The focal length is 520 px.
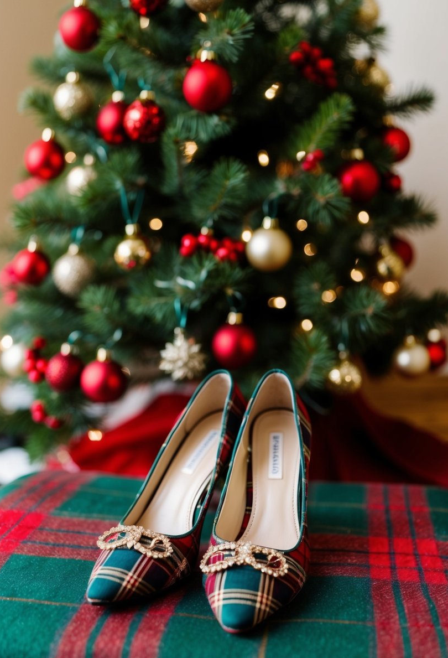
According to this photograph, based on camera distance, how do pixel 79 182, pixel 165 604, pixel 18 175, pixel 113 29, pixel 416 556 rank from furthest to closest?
pixel 18 175 > pixel 79 182 > pixel 113 29 > pixel 416 556 > pixel 165 604

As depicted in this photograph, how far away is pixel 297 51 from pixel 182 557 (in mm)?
666

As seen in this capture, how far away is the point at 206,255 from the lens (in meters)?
0.77

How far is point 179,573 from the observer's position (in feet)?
1.70

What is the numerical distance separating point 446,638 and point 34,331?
85cm

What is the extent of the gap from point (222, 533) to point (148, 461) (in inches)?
15.6

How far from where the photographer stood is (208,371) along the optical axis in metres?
0.97

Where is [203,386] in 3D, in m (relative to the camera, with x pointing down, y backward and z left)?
(0.08, -0.69, 0.03)

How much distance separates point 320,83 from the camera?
2.59 feet

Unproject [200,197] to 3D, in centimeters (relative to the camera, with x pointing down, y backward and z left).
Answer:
(-19, -78, 3)

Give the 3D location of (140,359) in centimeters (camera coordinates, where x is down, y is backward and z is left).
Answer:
(6, -97, 15)

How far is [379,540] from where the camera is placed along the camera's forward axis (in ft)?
2.08

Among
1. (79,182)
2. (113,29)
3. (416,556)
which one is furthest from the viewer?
(79,182)

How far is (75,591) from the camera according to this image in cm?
51

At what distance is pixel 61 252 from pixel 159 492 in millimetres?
565

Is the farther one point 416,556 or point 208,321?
point 208,321

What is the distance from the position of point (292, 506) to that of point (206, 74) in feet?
1.79

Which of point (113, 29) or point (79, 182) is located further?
point (79, 182)

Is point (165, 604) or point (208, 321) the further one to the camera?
point (208, 321)

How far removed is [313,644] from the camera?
17.5 inches

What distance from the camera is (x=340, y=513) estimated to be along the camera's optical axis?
713 millimetres

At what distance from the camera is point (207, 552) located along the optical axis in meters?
0.51

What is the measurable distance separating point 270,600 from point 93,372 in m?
0.46
